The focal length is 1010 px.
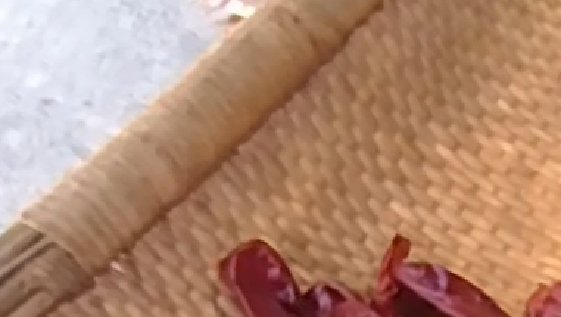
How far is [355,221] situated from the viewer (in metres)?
0.523

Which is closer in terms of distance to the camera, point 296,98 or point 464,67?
point 296,98

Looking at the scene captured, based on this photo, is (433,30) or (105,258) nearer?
(105,258)

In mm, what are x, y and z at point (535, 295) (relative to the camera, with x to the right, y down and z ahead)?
(128, 69, 497)

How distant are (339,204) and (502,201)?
9.3 cm

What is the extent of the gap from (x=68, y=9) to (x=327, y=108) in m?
0.985

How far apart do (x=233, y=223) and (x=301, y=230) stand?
1.44 inches

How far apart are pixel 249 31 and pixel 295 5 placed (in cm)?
2.9

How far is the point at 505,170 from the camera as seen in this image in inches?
21.88

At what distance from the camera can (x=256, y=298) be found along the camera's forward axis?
17.79 inches

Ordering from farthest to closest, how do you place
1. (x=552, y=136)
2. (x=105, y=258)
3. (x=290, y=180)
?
(x=552, y=136)
(x=290, y=180)
(x=105, y=258)

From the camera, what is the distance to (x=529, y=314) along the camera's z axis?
0.490 meters

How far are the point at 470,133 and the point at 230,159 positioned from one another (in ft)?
0.486

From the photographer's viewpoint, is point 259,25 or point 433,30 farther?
point 433,30

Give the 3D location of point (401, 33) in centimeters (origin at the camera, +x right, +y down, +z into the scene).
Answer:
(6.6, -6.9, 55.3)

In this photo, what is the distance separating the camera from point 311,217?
1.694ft

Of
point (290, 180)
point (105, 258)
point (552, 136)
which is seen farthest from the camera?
point (552, 136)

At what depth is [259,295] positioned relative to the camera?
0.454 metres

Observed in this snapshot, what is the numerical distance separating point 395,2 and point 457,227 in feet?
0.418

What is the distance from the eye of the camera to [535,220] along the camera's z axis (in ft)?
1.760

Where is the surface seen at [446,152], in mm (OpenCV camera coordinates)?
(92, -3, 556)

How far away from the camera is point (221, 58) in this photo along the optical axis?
49.3 cm

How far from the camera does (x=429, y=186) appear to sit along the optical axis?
546mm
